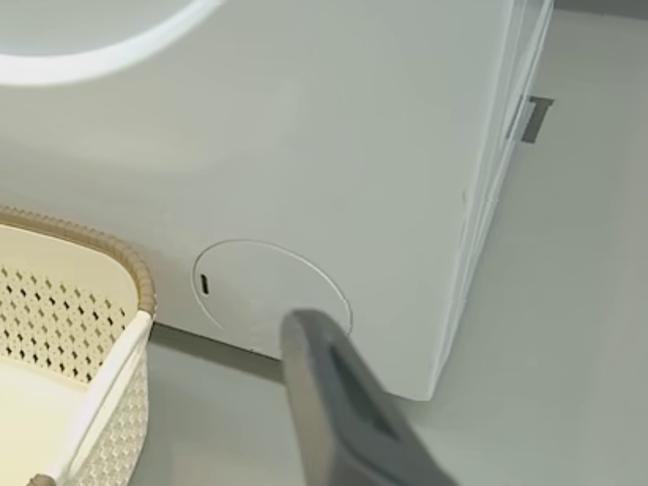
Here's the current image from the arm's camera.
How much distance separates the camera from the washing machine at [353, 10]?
about 0.387m
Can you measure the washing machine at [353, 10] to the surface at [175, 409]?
about 0.300m
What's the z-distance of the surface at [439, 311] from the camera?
about 0.491m
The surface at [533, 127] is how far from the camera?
about 0.843m
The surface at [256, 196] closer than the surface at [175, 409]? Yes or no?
yes
